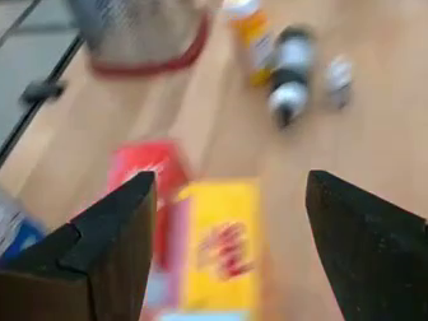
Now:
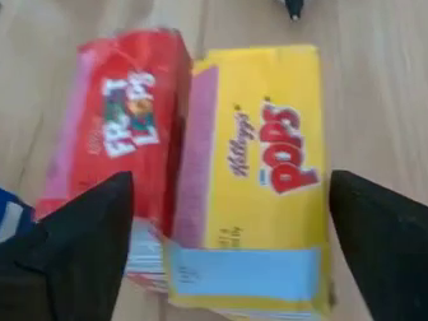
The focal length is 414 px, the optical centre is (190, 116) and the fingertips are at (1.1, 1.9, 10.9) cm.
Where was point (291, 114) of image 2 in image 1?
[240, 225]
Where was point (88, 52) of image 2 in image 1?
[119, 153]
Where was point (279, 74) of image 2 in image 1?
[234, 201]
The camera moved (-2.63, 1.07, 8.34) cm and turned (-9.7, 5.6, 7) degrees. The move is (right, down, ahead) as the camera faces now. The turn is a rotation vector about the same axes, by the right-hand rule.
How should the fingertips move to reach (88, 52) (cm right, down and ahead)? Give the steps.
Same point in image 1: (119, 153)
Lens distortion: small
Without the rotation = (119, 153) rotated by (9.7, -5.6, -7) degrees = (78, 94)
Parallax in y = 94 - 52 = 42 px
Pixels from centre = 94 - 116 = -22 px
Depth = (focal length * move down - pixels from centre * move ahead) / parallax = (414 * 1.07 - (-22) * 8.34) / 42 = (442.98 - (-183.48)) / 42 = 626.46 / 42 = 14.9 cm
Right of the camera = (x - centre x) * depth / focal length = (88 - 190) * 14.9 / 414 = -3.7 cm
Down from the camera = (y - centre y) * depth / focal length = (52 - 116) * 14.9 / 414 = -2.3 cm
Offset = (right, down, depth) - fingertips = (-3.7, -2.3, 14.9) - (1.1, 1.9, 10.9) = (-4.8, -4.2, 4.0) cm
Between the fingers? no
